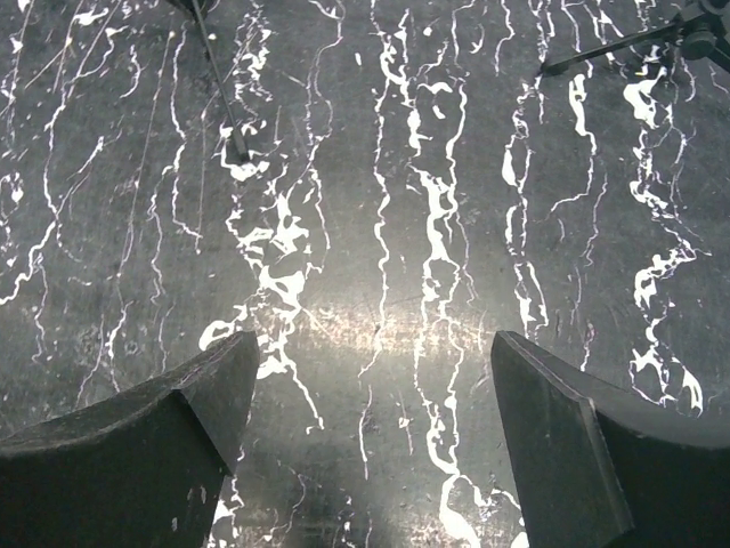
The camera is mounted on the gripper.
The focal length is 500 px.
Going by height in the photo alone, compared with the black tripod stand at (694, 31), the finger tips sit lower.
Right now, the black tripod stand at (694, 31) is 381 millimetres from the gripper tips.
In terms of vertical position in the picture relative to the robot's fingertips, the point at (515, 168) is further up.
